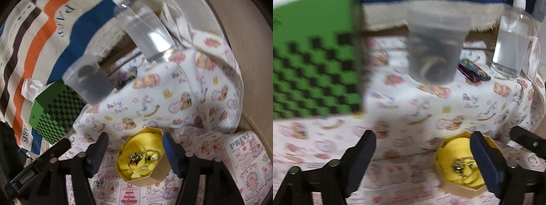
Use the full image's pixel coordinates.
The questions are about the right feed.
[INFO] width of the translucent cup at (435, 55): 0.083 meters
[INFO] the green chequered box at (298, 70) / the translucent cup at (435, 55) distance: 0.168 meters
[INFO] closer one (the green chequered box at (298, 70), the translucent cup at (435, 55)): the green chequered box
